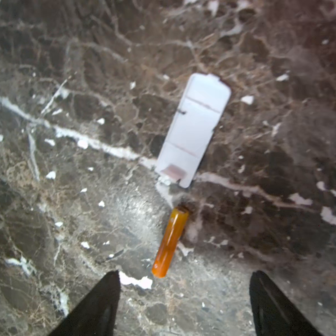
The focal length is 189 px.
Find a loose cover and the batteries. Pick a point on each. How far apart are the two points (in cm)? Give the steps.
Loose cover: at (193, 131), depth ≈ 11.2 cm
Batteries: at (171, 242), depth ≈ 11.7 cm
Offset in the image plane ≈ 6.5 cm
Depth offset = 11.7 - 11.2 = 0.5 cm
Total distance = √(offset in the image plane² + depth offset²) = √(6.5² + 0.5²) = 6.5 cm
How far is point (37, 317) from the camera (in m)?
0.159
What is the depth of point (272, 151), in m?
0.107
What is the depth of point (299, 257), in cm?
10.9
